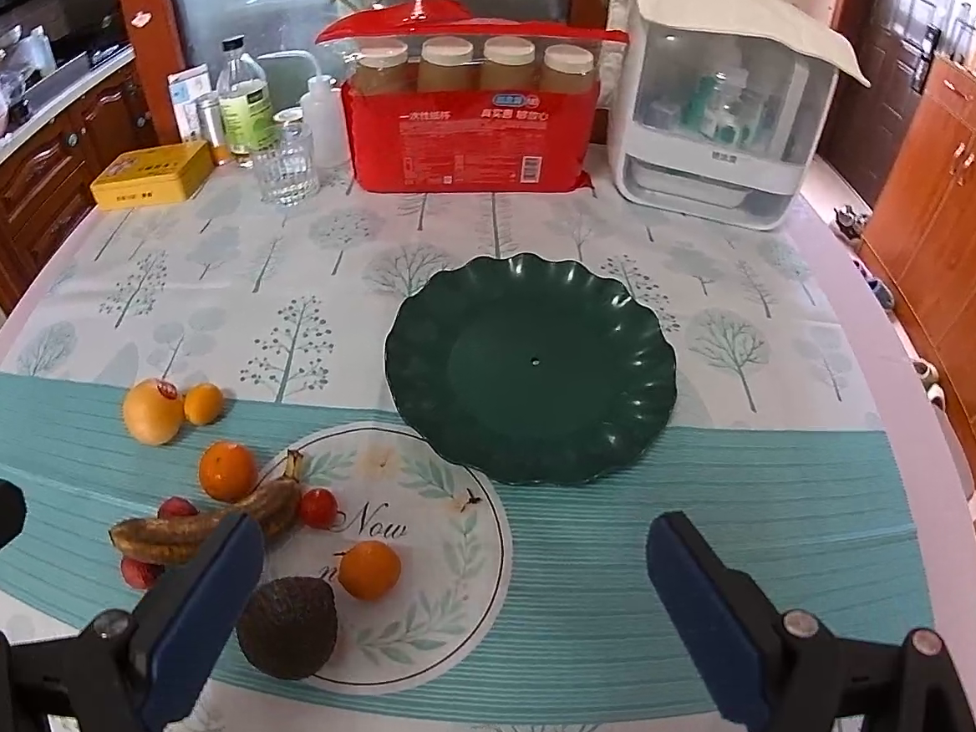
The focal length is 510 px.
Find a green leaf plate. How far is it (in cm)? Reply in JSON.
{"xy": [529, 368], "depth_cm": 42.5}
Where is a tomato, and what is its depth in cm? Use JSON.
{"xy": [316, 505], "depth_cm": 33.4}
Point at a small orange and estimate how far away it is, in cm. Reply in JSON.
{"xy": [371, 569], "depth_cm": 29.5}
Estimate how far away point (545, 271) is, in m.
0.483
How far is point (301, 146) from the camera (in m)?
0.581
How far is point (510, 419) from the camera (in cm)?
39.6
